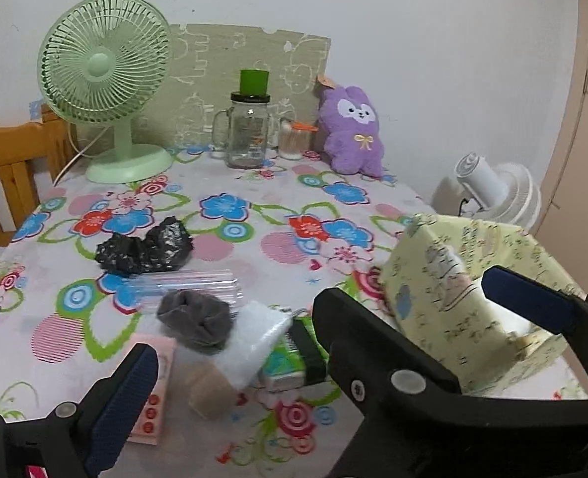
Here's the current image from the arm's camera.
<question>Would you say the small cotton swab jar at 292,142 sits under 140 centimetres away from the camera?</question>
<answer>Yes</answer>
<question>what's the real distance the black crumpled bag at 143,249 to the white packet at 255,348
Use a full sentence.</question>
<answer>distance from the black crumpled bag at 143,249 to the white packet at 255,348 is roughly 17 centimetres</answer>
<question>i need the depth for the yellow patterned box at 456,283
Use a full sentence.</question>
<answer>The estimated depth of the yellow patterned box at 456,283 from the camera is 20 centimetres.</answer>
